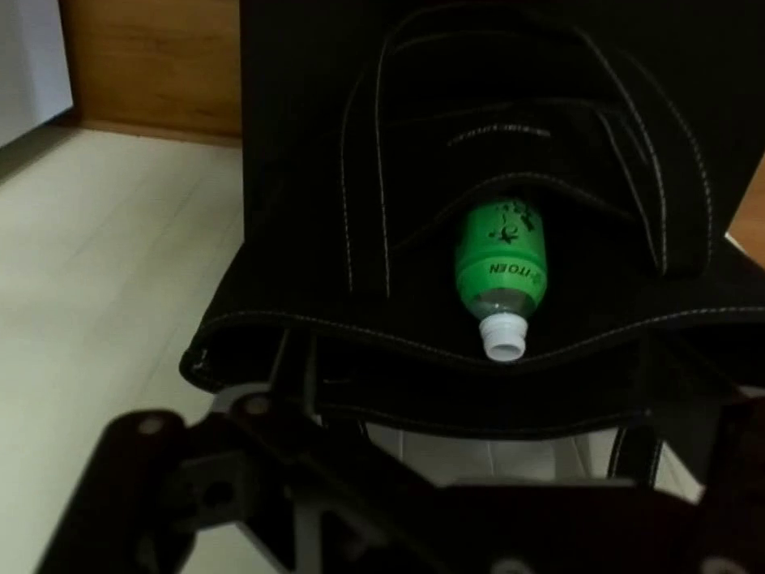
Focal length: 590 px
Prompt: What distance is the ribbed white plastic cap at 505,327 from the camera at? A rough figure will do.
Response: approximately 40 cm

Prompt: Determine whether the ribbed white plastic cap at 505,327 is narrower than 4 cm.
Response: yes

